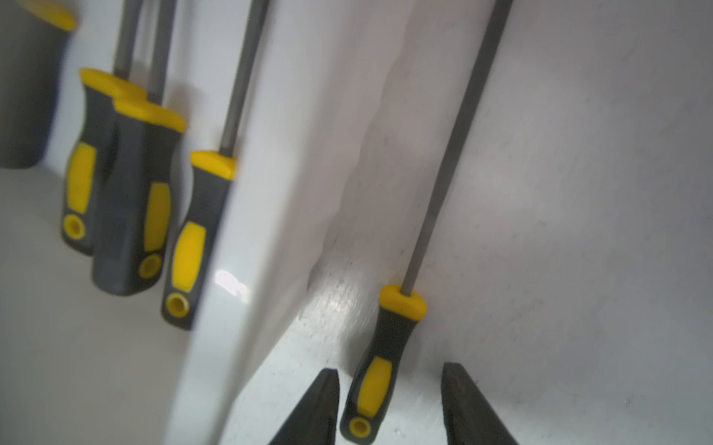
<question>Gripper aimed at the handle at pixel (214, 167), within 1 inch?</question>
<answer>No.</answer>
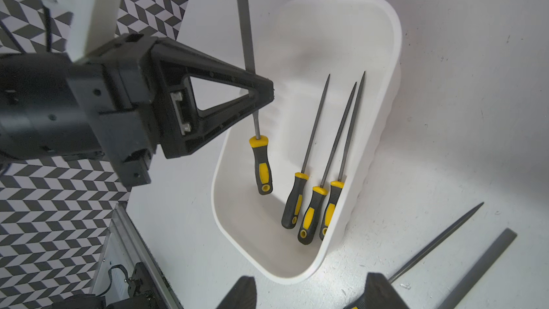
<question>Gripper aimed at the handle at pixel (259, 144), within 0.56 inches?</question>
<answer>No.</answer>
